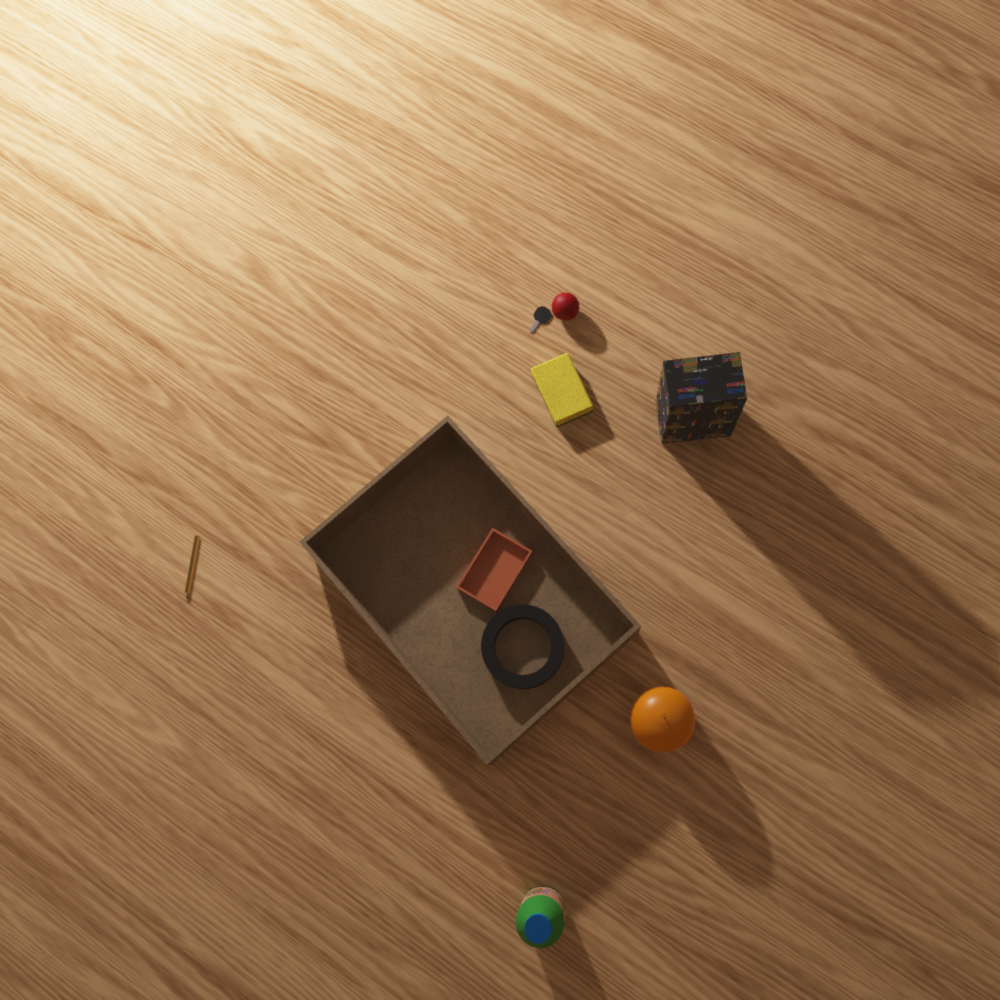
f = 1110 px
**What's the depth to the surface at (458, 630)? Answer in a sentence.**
From the viewpoint of this photo, the surface at (458, 630) is 4.9 feet away.

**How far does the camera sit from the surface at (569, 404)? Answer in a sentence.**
The camera sees the surface at (569, 404) at a depth of 5.0 feet.

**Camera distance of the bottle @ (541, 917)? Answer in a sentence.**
The camera sees the bottle @ (541, 917) at a depth of 4.0 feet.

